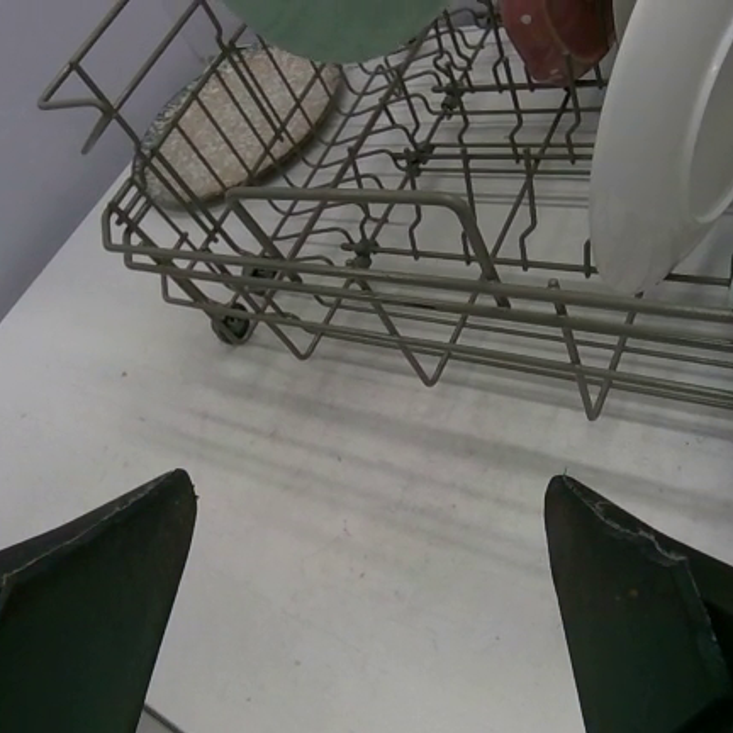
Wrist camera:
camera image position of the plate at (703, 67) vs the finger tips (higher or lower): higher
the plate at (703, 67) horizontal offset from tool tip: 133 mm right
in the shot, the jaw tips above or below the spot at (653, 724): above
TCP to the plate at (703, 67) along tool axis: 207 mm
